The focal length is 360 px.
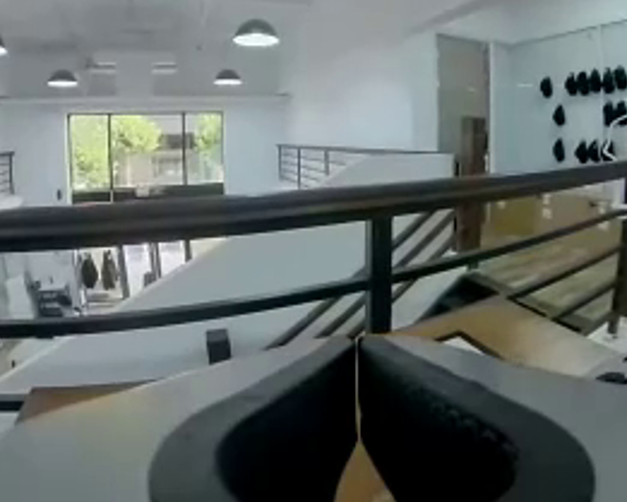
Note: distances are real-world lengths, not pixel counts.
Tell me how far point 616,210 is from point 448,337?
127.3 cm

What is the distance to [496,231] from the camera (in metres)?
4.23

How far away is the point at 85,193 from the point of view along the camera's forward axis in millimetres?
5633

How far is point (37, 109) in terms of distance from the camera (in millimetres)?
5314

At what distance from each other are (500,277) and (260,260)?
74.82 inches

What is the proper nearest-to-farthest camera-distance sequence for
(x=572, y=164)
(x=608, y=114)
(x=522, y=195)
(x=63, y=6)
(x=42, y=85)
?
(x=522, y=195) → (x=608, y=114) → (x=572, y=164) → (x=63, y=6) → (x=42, y=85)

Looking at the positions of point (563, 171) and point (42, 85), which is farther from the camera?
point (42, 85)

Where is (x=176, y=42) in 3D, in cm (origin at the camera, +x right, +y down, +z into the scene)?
(-232.8, -329.1, 510.5)

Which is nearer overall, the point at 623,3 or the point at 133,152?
the point at 623,3

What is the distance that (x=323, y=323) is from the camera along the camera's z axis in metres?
2.49

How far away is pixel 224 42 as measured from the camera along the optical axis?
17.333ft

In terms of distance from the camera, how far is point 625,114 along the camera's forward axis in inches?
104.73

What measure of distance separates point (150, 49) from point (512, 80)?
5.54 m

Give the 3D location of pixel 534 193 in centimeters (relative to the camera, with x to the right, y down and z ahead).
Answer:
(69.0, -15.6, 100.7)

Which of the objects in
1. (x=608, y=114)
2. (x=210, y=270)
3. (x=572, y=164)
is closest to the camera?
(x=210, y=270)

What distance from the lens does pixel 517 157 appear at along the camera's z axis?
13.359 feet

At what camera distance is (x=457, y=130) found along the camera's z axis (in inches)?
146.78

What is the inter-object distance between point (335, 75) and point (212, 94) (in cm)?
213.9

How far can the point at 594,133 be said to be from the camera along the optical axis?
3045 mm

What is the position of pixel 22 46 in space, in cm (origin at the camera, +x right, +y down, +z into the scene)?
(-500.3, -307.7, 460.2)

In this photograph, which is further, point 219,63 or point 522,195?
point 219,63

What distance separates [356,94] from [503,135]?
1.97 meters

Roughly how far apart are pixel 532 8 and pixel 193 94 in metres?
5.08
